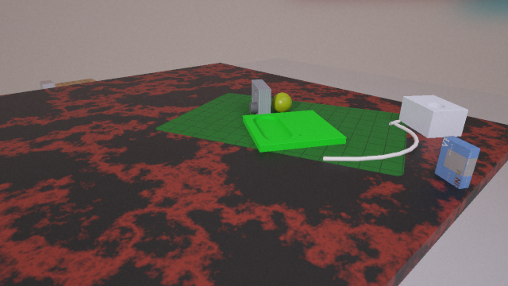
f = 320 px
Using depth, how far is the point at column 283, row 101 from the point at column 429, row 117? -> ~27.5 centimeters
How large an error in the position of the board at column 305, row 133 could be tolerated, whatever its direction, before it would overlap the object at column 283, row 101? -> ~1.7 centimeters
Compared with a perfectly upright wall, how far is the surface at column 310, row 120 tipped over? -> ~90 degrees
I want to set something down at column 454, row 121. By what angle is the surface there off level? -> ~90 degrees
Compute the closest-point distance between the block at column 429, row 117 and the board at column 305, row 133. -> ~15.3 centimeters
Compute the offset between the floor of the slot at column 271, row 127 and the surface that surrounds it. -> ~0.7 centimeters
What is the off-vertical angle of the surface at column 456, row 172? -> ~0 degrees
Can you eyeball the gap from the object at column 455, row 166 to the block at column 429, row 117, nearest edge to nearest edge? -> ~13.0 centimeters
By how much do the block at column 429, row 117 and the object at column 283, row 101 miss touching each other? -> ~22.2 centimeters
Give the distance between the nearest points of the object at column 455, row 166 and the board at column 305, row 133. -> ~14.4 centimeters
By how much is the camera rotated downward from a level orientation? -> ~24 degrees
